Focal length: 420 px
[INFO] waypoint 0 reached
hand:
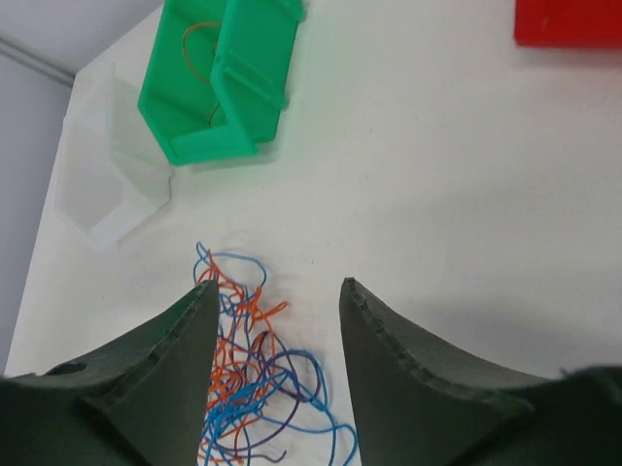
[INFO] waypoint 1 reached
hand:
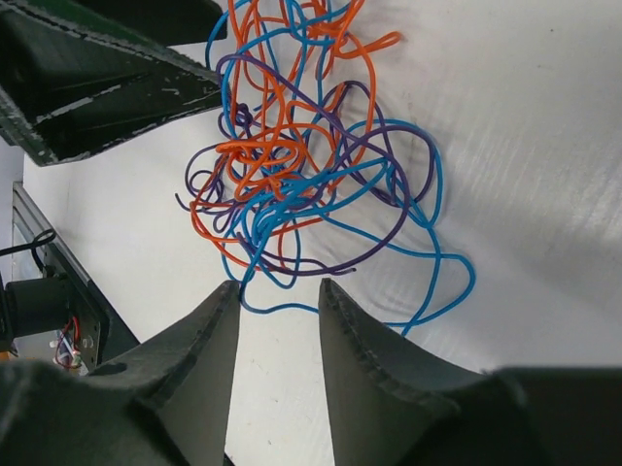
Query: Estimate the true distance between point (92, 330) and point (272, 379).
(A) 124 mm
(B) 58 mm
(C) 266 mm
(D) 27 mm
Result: C
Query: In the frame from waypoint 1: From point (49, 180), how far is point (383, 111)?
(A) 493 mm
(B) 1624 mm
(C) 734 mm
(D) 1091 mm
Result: A
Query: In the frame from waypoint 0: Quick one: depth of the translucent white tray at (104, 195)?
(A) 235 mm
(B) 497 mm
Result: B
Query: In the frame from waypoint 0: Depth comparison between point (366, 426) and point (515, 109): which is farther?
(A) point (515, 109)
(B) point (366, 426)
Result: A
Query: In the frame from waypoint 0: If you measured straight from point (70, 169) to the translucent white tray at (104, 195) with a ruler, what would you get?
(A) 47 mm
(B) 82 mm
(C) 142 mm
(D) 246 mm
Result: A
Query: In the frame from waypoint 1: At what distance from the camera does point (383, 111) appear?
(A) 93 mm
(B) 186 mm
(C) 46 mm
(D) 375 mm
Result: B
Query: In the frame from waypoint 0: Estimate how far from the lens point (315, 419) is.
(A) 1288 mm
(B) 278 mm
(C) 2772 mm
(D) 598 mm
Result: B
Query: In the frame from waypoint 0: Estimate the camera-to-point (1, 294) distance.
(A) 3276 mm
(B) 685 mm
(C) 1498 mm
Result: B
